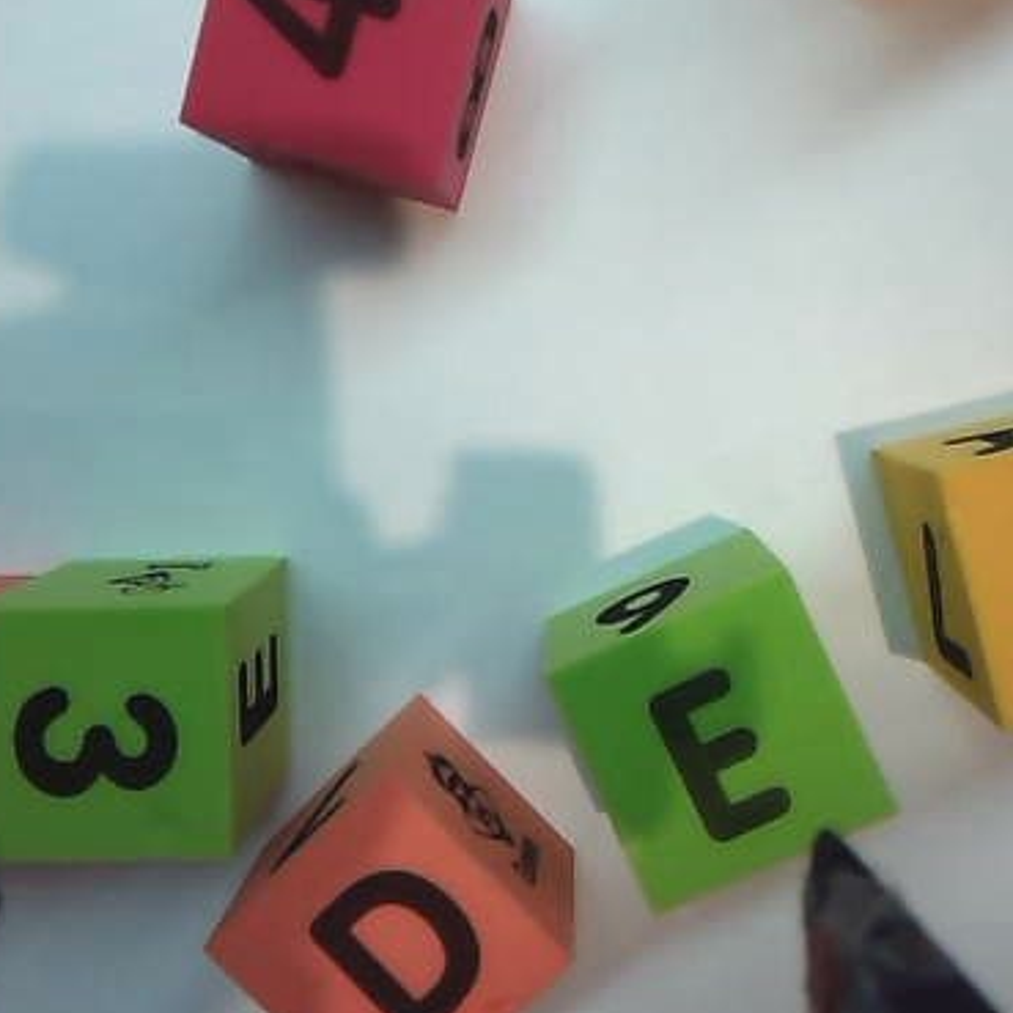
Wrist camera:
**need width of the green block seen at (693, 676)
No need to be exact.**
About 5 centimetres

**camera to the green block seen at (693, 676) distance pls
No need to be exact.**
About 24 centimetres

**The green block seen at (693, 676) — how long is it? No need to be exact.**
About 7 centimetres

